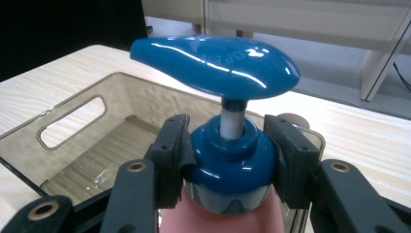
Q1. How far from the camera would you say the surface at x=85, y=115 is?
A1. approx. 332mm

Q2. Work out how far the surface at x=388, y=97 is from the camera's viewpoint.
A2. approx. 1508mm

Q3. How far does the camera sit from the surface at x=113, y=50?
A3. approx. 535mm

